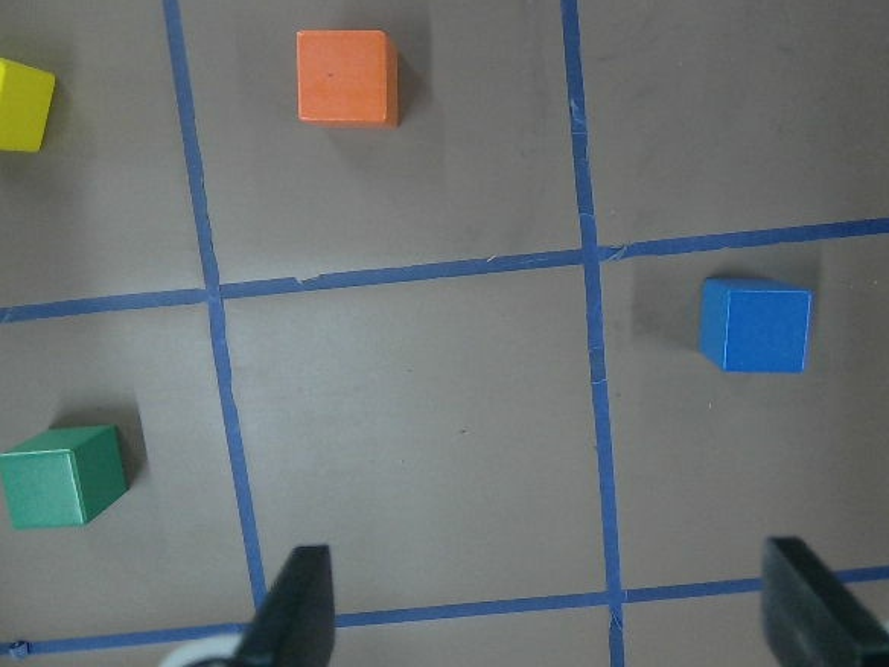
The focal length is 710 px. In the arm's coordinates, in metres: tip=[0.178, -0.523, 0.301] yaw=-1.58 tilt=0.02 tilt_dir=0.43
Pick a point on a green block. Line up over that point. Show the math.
Green block: pixel (63, 475)
Going straight down, the gripper lands at: (514, 347)
Error right in the image ≈ -0.275 m
Error up in the image ≈ -0.065 m
Image right, in the arm's axes = (cos(yaw), sin(yaw)) = (cos(-1.58), sin(-1.58)) = (-0.009, -1.000)
Image up, in the arm's axes = (-sin(yaw), cos(yaw)) = (1.000, -0.009)
Move = error right · image right + error up · image up = -0.275 · (-0.009, -1.000) + (-0.065) · (1.000, -0.009) = (-0.063, 0.276) m
New position = tip + move = (0.178, -0.523) + (-0.063, 0.276) = (0.115, -0.247) m
Length of the move = √((-0.063)² + 0.276²) = 0.283 m
Lined up to begin with (within 0.02 m)? 0.283 ≥ 0.02, so no
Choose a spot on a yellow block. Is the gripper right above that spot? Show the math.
Yellow block: pixel (25, 87)
Going straight down, the gripper lands at: (514, 347)
Error right in the image ≈ -0.284 m
Error up in the image ≈ 0.167 m
Image right, in the arm's axes = (cos(yaw), sin(yaw)) = (cos(-1.58), sin(-1.58)) = (-0.009, -1.000)
Image up, in the arm's axes = (-sin(yaw), cos(yaw)) = (1.000, -0.009)
Move = error right · image right + error up · image up = -0.284 · (-0.009, -1.000) + 0.167 · (1.000, -0.009) = (0.170, 0.282) m
New position = tip + move = (0.178, -0.523) + (0.170, 0.282) = (0.348, -0.241) m
Length of the move = √(0.170² + 0.282²) = 0.329 m
Lined up (within 0.02 m)? 0.329 ≥ 0.02, so no
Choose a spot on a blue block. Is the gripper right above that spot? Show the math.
Blue block: pixel (755, 320)
Going straight down, the gripper lands at: (514, 347)
Error right in the image ≈ 0.139 m
Error up in the image ≈ 0.021 m
Image right, in the arm's axes = (cos(yaw), sin(yaw)) = (cos(-1.58), sin(-1.58)) = (-0.009, -1.000)
Image up, in the arm's axes = (-sin(yaw), cos(yaw)) = (1.000, -0.009)
Move = error right · image right + error up · image up = 0.139 · (-0.009, -1.000) + 0.021 · (1.000, -0.009) = (0.020, -0.139) m
New position = tip + move = (0.178, -0.523) + (0.020, -0.139) = (0.198, -0.662) m
Length of the move = √(0.020² + (-0.139)²) = 0.140 m
Lined up (within 0.02 m)? 0.140 ≥ 0.02, so no
